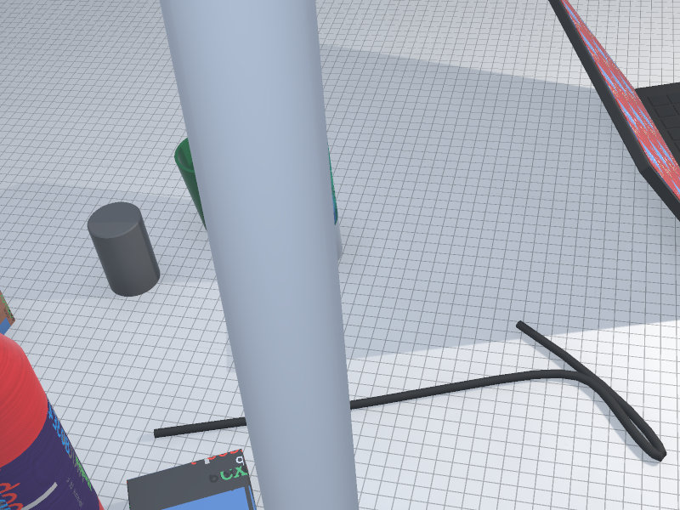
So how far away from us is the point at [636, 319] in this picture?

76.1 cm.

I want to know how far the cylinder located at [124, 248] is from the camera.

80.1 cm.

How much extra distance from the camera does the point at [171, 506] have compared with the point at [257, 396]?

30.3 cm.

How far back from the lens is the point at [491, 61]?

105.1 cm.

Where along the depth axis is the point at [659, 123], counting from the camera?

92.1 cm.

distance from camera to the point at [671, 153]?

87.0 cm.

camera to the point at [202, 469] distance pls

66.6 cm.

